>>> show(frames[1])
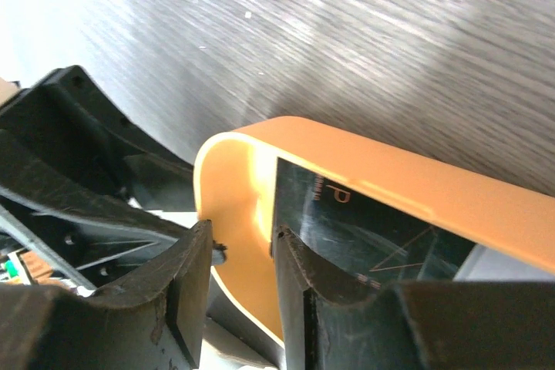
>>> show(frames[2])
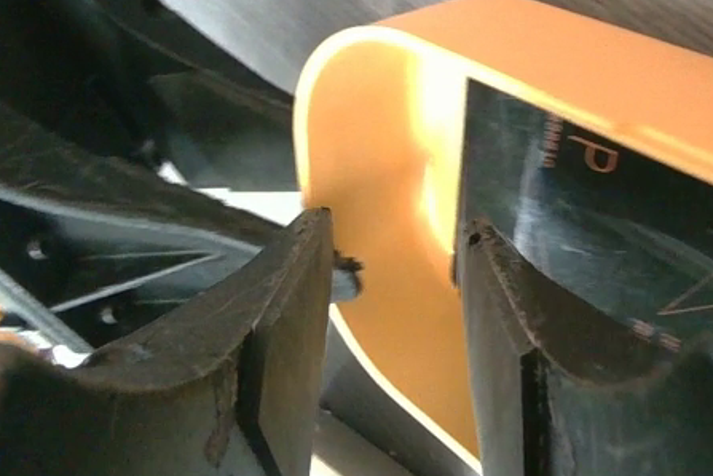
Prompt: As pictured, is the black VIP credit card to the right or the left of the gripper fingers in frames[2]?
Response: right

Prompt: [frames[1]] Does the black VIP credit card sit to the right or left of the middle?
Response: right

